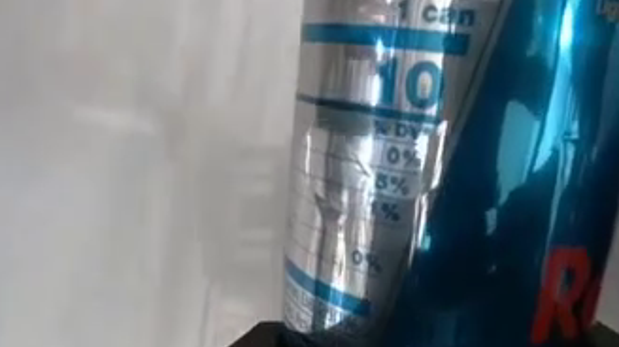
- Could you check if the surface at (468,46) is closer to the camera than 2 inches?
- No.
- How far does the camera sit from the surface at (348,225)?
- I'd estimate 3.0 inches.
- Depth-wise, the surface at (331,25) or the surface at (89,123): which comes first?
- Pretty sure it's the surface at (331,25).
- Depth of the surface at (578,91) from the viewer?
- Approximately 2.7 inches.
